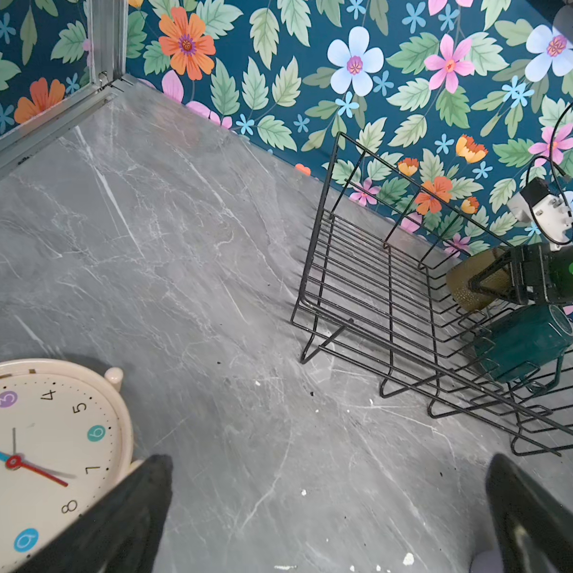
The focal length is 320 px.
1. To bring the cream round clock at (12, 445) to the middle of the view, should the viewport pan left or right?
Left.
2. As the wrist camera sees it, which direction, left or right, brings the gripper toward contact with the cream round clock at (12, 445)?
Left.
